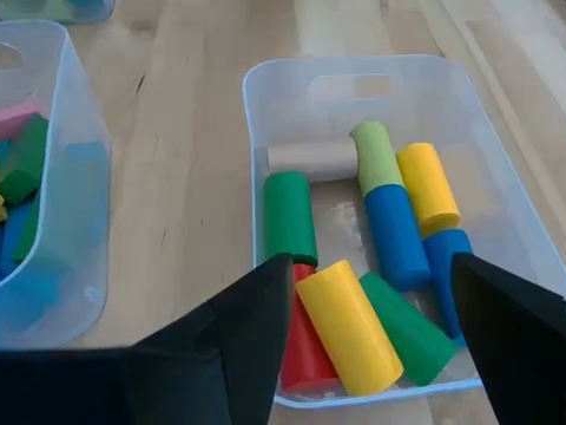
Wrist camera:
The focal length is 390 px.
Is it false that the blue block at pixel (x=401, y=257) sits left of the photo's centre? Yes.
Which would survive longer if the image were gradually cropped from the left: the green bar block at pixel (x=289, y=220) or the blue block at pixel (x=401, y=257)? The blue block.
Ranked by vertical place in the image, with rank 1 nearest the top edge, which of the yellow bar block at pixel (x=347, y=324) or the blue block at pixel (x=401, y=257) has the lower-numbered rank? The blue block.
